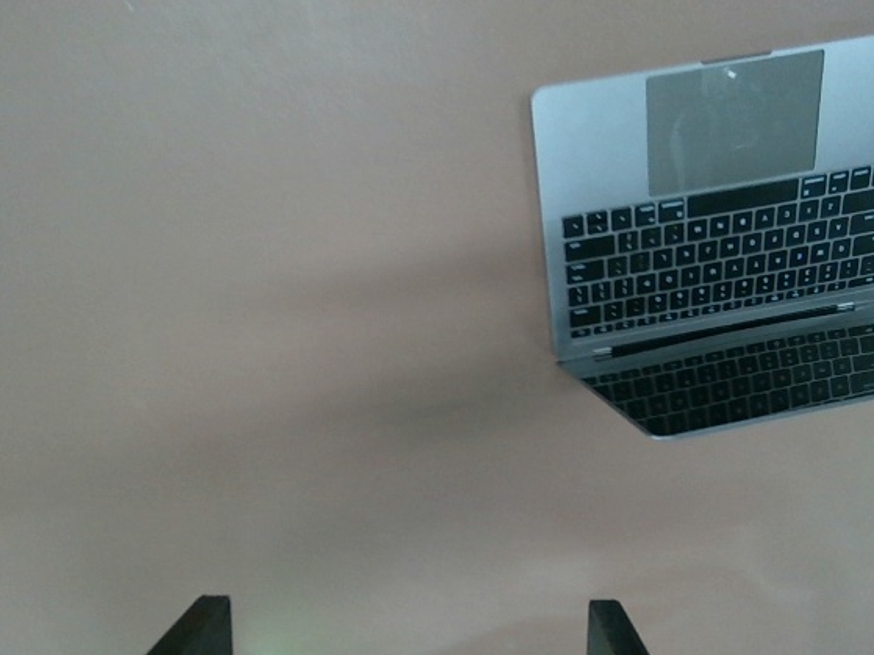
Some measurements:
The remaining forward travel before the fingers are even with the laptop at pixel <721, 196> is 32.7 centimeters.
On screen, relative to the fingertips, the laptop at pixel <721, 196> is higher.
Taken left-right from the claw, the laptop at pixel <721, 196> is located 22.3 centimeters right.
